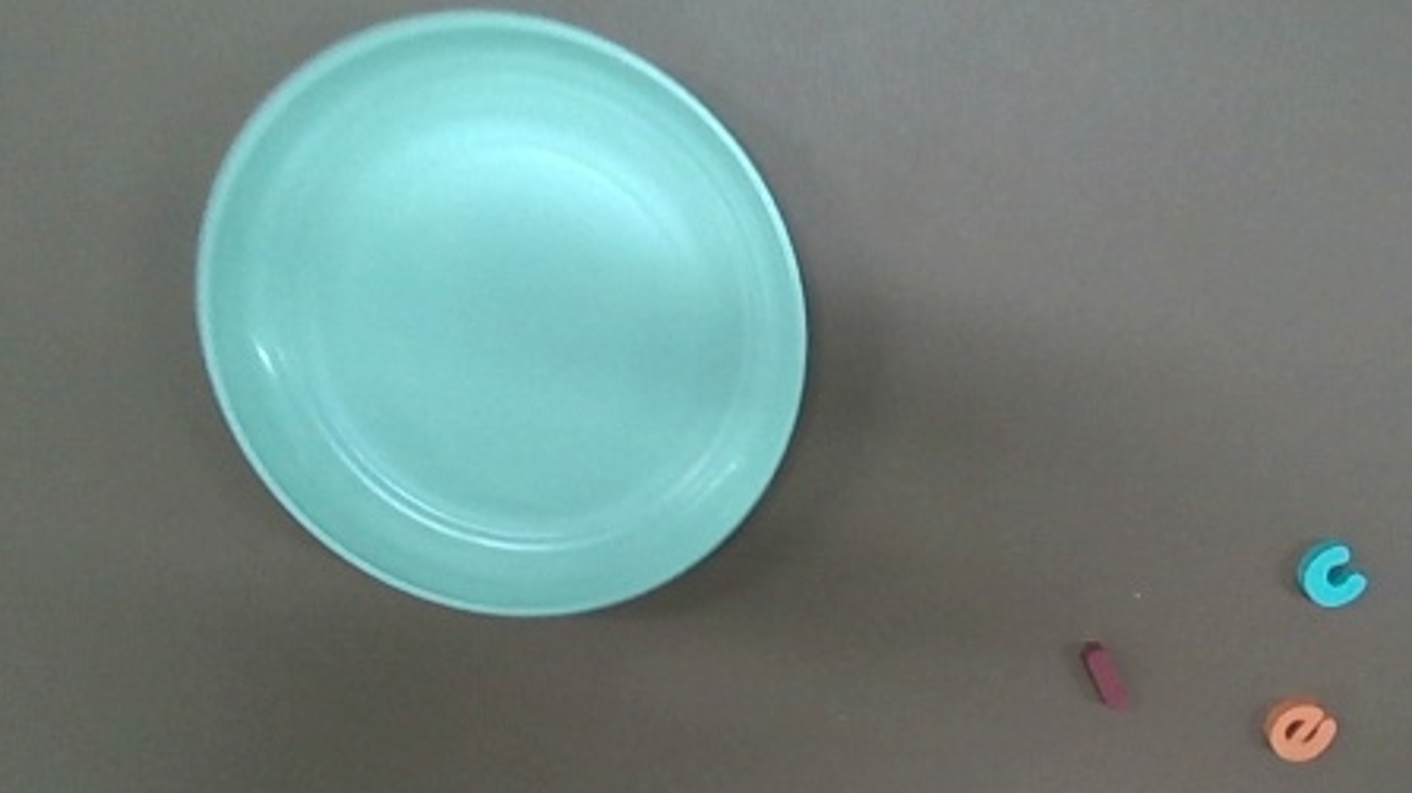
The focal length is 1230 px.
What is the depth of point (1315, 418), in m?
0.451
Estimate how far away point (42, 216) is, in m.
0.407
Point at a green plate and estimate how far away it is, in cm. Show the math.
Location: (503, 289)
Edges: (200, 314), (803, 314)
Span in the image = 803 - 200 = 603 px
Actual span ≈ 19.7 cm
Depth = focal length × actual span / span in the image = 1230 × 19.7 / 603 = 40.2 cm
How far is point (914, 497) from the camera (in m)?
0.455
